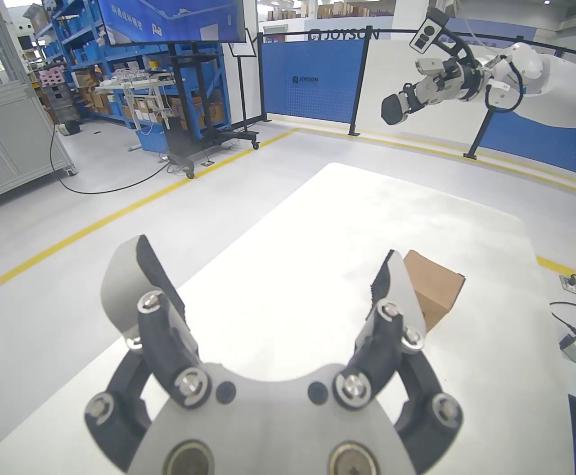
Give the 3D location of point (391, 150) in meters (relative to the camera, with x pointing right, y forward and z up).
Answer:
(1.436, 2.600, 1.120)

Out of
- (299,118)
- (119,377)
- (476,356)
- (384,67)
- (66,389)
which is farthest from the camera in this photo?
(299,118)

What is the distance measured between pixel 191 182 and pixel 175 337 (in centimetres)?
215.7

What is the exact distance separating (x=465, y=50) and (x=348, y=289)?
0.465 m

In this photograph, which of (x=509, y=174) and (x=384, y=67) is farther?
(x=384, y=67)

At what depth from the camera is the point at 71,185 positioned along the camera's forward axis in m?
2.068

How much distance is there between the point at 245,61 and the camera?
2895mm

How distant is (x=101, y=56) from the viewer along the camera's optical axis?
8.559ft

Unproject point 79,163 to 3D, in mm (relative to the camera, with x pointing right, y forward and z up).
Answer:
(-2406, 2503, 956)

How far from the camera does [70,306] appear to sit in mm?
1031

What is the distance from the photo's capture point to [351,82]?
2660 millimetres

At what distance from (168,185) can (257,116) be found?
90.21 inches

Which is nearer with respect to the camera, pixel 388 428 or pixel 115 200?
pixel 388 428

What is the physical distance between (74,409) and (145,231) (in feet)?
4.738

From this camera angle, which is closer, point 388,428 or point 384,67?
point 388,428

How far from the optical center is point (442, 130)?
244.5cm

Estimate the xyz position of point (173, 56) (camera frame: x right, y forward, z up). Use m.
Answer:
(-0.879, 1.760, 1.598)

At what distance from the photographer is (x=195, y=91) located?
233.2 centimetres

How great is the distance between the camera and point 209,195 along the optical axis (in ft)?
5.971

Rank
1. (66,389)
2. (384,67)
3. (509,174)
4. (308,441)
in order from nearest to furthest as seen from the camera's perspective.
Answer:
(308,441) → (66,389) → (509,174) → (384,67)

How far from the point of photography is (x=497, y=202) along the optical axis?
5.626ft

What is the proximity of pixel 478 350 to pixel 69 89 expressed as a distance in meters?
5.948

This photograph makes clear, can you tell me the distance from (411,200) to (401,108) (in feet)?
0.924
